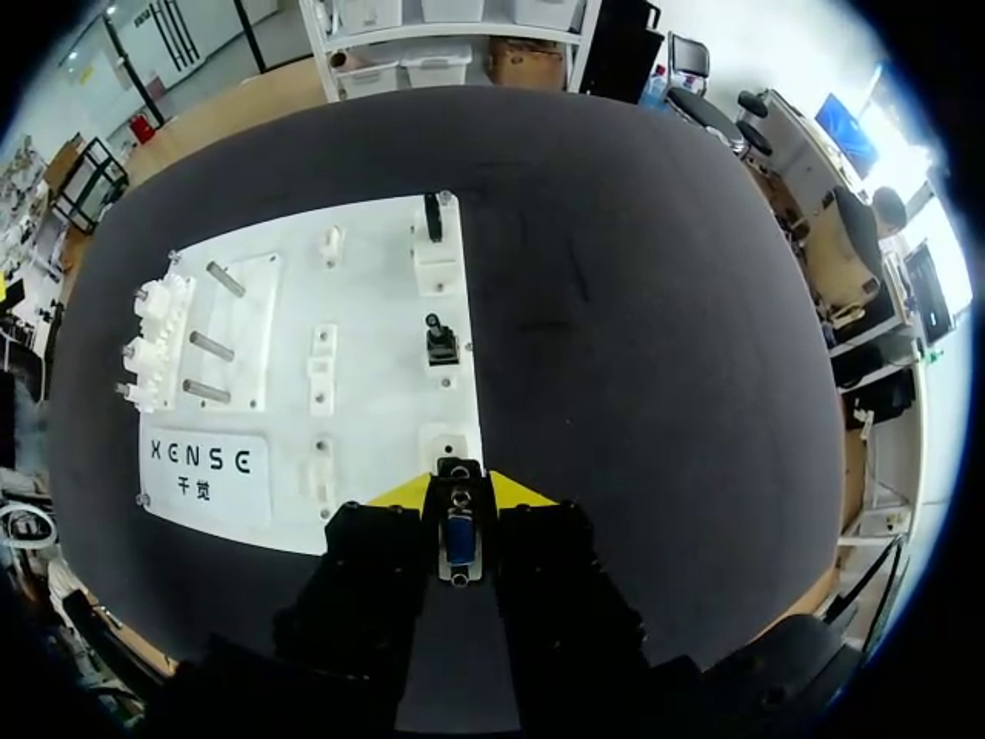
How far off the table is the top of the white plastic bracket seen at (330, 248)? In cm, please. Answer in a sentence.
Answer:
It reaches 2 centimetres.
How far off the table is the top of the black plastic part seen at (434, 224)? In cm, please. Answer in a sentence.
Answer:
It reaches 6 centimetres.
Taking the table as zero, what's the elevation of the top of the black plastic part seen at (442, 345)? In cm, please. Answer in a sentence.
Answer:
It reaches 4 centimetres.
